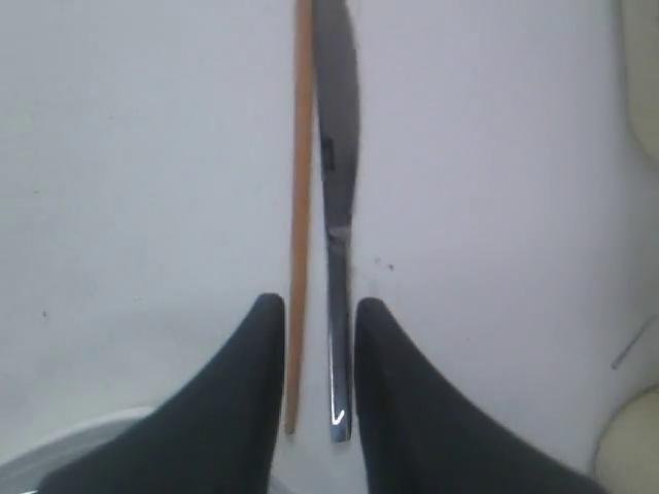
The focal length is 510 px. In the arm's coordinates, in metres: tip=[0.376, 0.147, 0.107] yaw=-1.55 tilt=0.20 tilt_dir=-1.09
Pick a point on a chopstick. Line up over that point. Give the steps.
Chopstick: at (303, 154)
Spot straight below the gripper: (282, 237)
Error right in the image ≈ 0.009 m
Error up in the image ≈ 0.035 m
Image right, in the arm's axes = (cos(yaw), sin(yaw)) = (cos(-1.55), sin(-1.55)) = (0.021, -1.000)
Image up, in the arm's axes = (-sin(yaw), cos(yaw)) = (1.000, 0.021)
Move = error right × image right + error up × image up = 0.009 × (0.021, -1.000) + 0.035 × (1.000, 0.021) = (0.035, -0.008) m
New position = tip + move = (0.376, 0.147) + (0.035, -0.008) = (0.411, 0.139) m
Length of the move = √(0.035² + (-0.008)²) = 0.036 m
Lined up already (within 0.02 m)? 0.036 ≥ 0.02, so no
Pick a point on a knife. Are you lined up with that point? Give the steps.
Knife: at (335, 134)
Spot straight below the gripper: (282, 237)
Error right in the image ≈ 0.022 m
Error up in the image ≈ 0.044 m
Image right, in the arm's axes = (cos(yaw), sin(yaw)) = (cos(-1.55), sin(-1.55)) = (0.021, -1.000)
Image up, in the arm's axes = (-sin(yaw), cos(yaw)) = (1.000, 0.021)
Move = error right × image right + error up × image up = 0.022 × (0.021, -1.000) + 0.044 × (1.000, 0.021) = (0.044, -0.021) m
New position = tip + move = (0.376, 0.147) + (0.044, -0.021) = (0.420, 0.126) m
Length of the move = √(0.044² + (-0.021)²) = 0.049 m
Lined up (within 0.02 m)? 0.049 ≥ 0.02, so no
